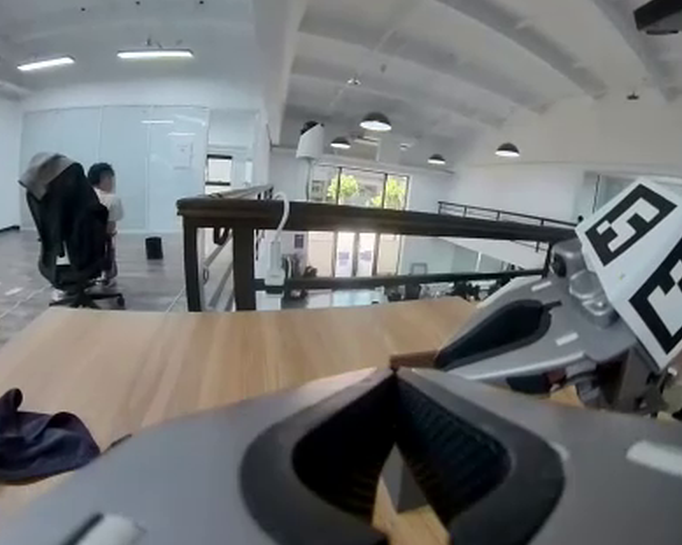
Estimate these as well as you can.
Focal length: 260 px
<question>Give the depth of the spot at <442, 416> relative to the camera.</question>
<answer>roughly 76 mm</answer>
<question>Which sits in front relative to the camera, the spot at <625, 242> or the spot at <474, 188>?</question>
<answer>the spot at <625, 242></answer>
<question>I want to know how far the spot at <376, 333> is from the camera.</question>
<answer>roughly 591 mm</answer>
<question>please estimate depth for the spot at <519, 97></question>
<answer>roughly 3525 mm</answer>
<question>Compute the depth of the spot at <561, 118> in camera coordinates.</question>
<answer>roughly 3395 mm</answer>
<question>Calculate the distance from the spot at <474, 188> to the spot at <561, 118>.</question>
<answer>roughly 2459 mm</answer>
<question>What's the spatial distance between the spot at <519, 97> and the spot at <376, 333>?</question>
<answer>roughly 5459 mm</answer>
<question>How much distance separates the camera from the spot at <542, 386>?</question>
<answer>roughly 127 mm</answer>
